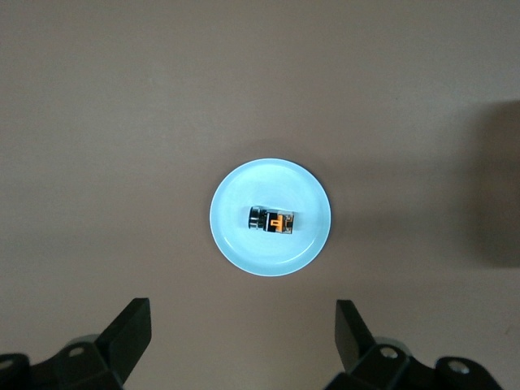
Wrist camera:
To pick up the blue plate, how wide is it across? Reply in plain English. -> Best guess: 18.6 centimetres.
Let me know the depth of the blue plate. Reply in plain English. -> That's 49.0 centimetres.
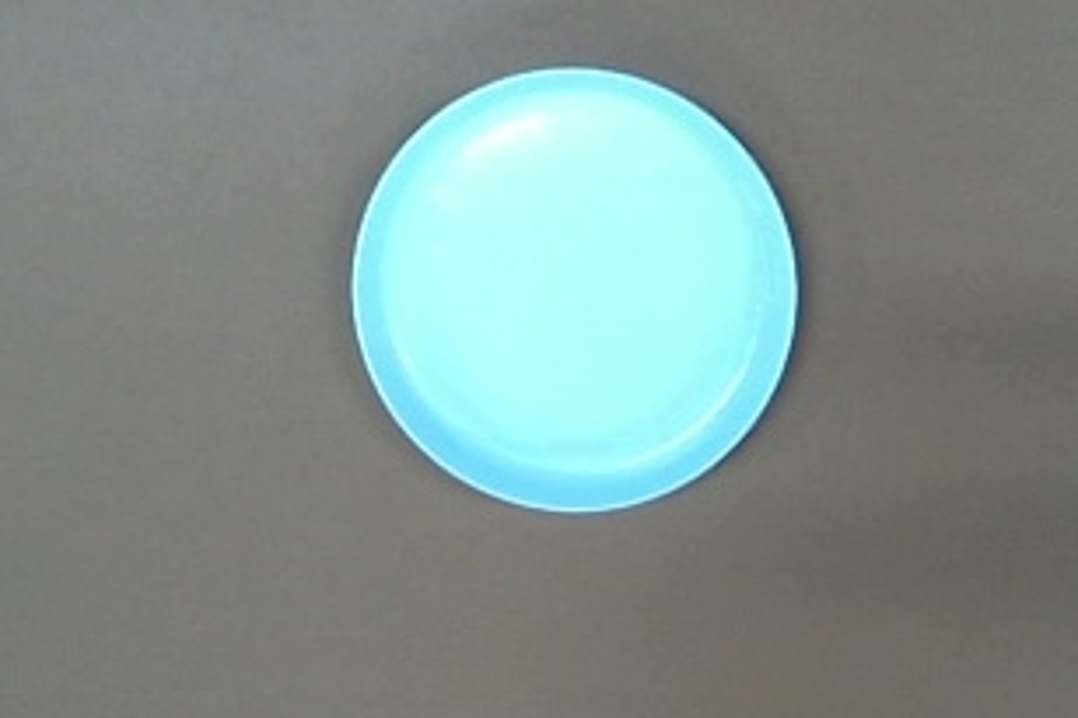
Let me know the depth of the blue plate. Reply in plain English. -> That's 57.9 centimetres.
